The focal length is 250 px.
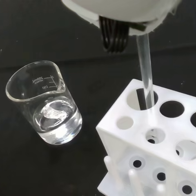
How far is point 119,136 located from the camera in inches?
8.72

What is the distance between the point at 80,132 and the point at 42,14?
386 millimetres

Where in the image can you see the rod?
[145, 74]

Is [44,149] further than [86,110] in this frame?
No

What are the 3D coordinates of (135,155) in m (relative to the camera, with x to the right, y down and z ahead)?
(0.044, 0.069, 0.298)

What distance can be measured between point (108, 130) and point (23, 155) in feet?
0.561

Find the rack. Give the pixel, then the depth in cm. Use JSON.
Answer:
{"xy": [168, 143], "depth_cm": 20.7}

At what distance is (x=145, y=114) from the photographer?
9.06 inches

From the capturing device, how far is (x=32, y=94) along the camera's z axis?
0.337m

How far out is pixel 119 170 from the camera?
0.290 metres

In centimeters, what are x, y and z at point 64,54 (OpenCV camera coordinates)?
(-6.4, -8.5, 48.3)

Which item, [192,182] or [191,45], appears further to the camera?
[191,45]

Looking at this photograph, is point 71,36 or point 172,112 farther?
point 71,36

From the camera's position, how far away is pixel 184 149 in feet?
0.701

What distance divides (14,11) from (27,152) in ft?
1.517

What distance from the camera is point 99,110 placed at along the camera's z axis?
367 mm

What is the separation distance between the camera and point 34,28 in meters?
0.580

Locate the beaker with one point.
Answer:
(46, 106)

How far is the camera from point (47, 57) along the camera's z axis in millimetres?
491

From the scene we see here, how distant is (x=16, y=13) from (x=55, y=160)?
18.75 inches
